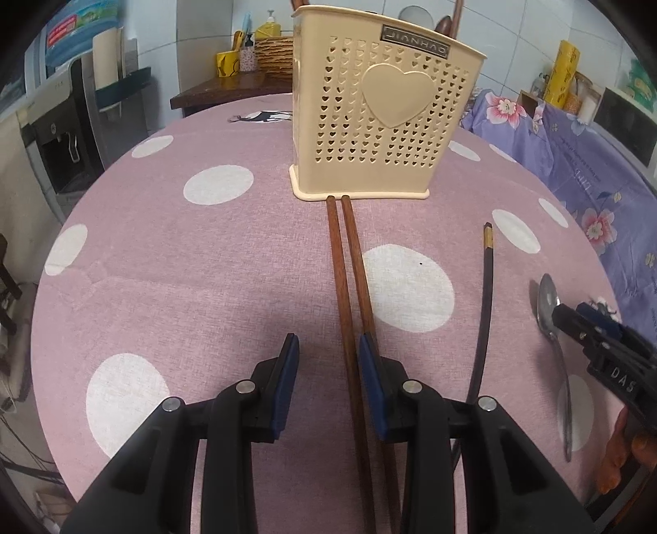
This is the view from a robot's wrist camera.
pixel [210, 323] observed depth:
131 millimetres
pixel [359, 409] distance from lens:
113 millimetres
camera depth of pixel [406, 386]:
74 millimetres
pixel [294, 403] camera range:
112 millimetres
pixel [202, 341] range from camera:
125 millimetres
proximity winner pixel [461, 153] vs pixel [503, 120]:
pixel [461, 153]
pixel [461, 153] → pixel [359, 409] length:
402 millimetres
